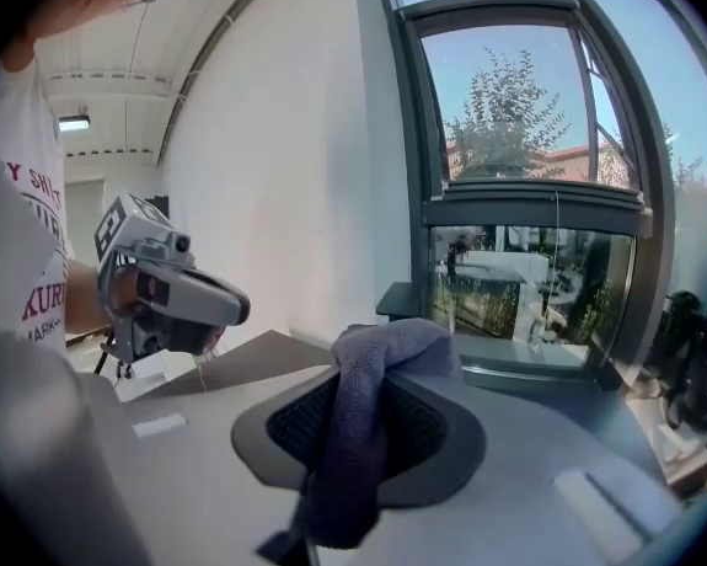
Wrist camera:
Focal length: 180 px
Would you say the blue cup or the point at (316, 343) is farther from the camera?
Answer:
I don't see the blue cup anywhere in the frame.
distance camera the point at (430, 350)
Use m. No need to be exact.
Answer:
0.10 meters
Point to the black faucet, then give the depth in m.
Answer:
This photo doesn't show any black faucet.
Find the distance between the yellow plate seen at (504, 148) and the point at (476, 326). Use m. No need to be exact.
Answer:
No yellow plate in view, so I can't say.
